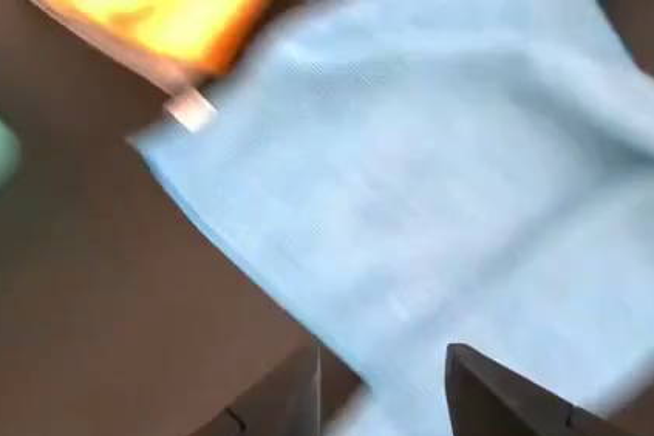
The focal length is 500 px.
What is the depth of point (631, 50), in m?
0.30
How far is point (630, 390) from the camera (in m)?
0.27
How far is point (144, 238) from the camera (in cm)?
29.0
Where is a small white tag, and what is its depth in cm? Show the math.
Pixel: (189, 107)
Edges: (178, 96), (205, 124)
Span in the image = √((205 − 178)² + (124 − 96)²) = 39 px
True span ≈ 2.4 cm
Depth = focal length × true span ÷ span in the image = 500 × 2.4 ÷ 39 = 30.8 cm
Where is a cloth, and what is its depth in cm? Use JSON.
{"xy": [461, 186], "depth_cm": 28.7}
